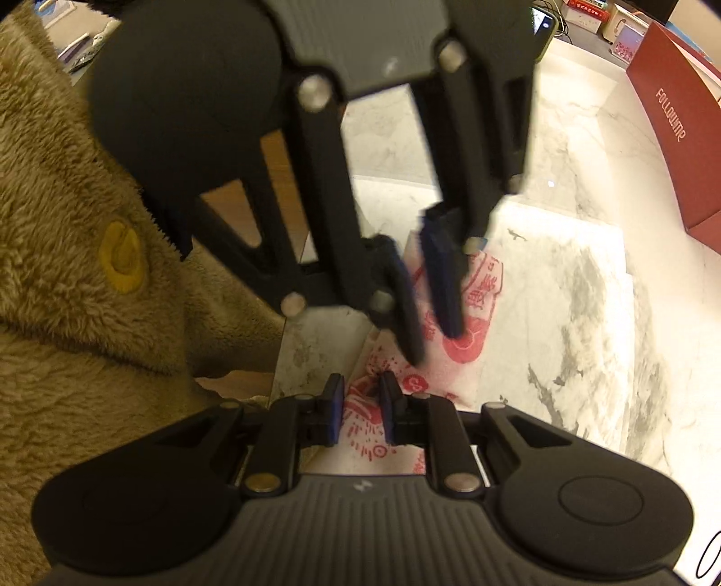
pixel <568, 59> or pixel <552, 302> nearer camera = Pixel <552, 302>.
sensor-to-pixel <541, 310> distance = 205 millimeters.
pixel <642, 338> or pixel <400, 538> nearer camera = Pixel <400, 538>.
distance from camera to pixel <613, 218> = 222 millimeters.
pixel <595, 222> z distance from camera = 221 millimeters.
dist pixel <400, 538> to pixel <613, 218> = 298 millimeters.
